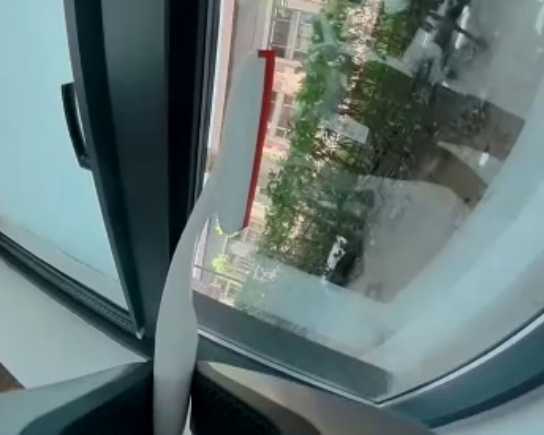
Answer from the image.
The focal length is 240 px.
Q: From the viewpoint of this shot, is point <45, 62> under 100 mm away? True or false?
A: false
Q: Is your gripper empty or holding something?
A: It is holding something.
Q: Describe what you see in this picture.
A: A white tool with a red edge, like a squeegee, is held by my gripper in front of a dark-framed window, with green plants and a building outside.
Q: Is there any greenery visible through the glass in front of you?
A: Yes, green leaves can be seen through the glass.
